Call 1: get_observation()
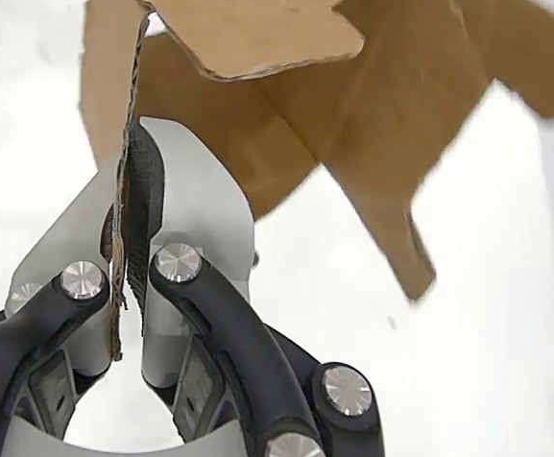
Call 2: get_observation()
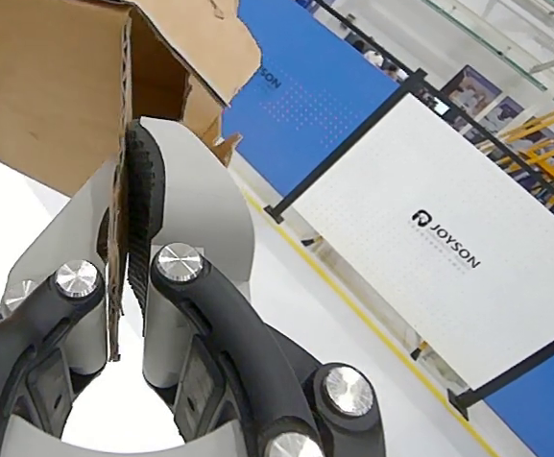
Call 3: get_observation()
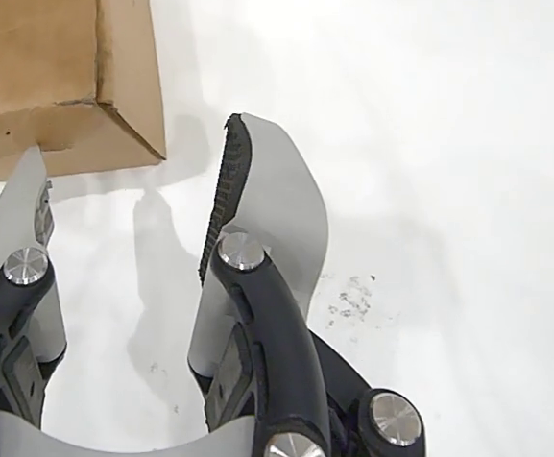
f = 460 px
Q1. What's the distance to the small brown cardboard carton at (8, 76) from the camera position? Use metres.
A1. 0.098

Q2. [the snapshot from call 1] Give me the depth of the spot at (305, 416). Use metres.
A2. 0.071

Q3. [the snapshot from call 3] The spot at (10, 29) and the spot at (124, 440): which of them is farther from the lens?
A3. spot at (124, 440)

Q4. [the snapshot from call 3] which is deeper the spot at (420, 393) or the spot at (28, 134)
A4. spot at (420, 393)

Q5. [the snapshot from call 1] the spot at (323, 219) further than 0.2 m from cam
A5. Yes

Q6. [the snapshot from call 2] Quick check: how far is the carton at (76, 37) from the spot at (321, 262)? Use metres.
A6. 2.759

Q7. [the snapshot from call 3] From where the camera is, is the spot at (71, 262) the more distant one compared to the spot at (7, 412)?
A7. Yes

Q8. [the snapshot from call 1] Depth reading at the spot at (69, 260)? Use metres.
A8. 0.085

